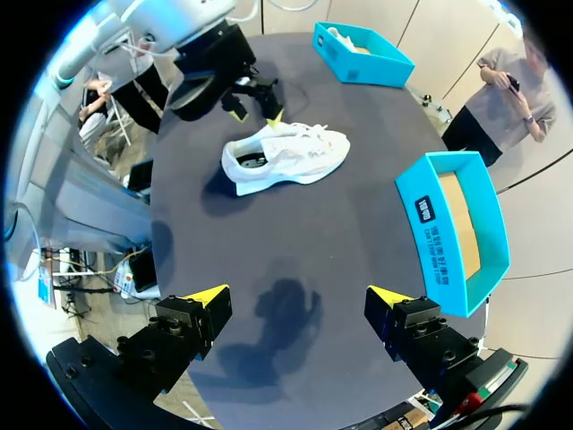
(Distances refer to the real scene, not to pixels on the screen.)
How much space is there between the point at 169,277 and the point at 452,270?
63.0 centimetres

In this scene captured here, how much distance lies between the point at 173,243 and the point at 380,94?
80.9cm

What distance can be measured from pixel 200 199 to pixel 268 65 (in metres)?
0.57

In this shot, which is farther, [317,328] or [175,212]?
[175,212]

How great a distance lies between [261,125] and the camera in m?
0.46

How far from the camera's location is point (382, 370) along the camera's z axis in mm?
332

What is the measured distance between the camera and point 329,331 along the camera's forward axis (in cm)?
35.4

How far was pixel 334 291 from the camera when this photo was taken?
1.232 feet

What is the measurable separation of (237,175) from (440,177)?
1.901 feet

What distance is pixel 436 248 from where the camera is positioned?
0.34 m

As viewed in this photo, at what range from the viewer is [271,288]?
1.209ft

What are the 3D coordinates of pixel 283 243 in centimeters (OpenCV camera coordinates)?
(-3.2, 4.7, 39.2)

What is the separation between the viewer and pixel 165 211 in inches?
15.20

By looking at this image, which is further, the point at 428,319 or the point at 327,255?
the point at 327,255

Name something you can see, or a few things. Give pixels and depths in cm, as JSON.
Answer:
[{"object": "open blue shoebox", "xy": [456, 232], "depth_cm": 27.6}, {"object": "shoe", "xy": [287, 157], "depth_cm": 33.2}]

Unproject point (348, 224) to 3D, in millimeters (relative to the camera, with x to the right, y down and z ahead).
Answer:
(112, 9, 411)

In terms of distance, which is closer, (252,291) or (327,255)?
(252,291)

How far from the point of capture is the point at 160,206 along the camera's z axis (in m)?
0.39
